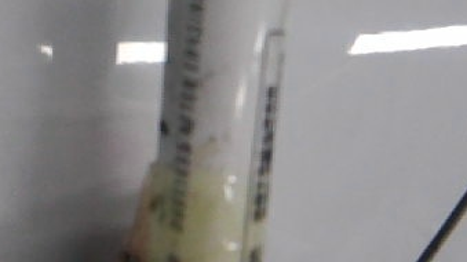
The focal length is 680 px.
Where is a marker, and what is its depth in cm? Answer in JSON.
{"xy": [215, 184], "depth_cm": 7.8}
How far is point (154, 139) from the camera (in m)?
0.117
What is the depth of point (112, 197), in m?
0.117
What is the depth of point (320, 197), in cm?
13.3
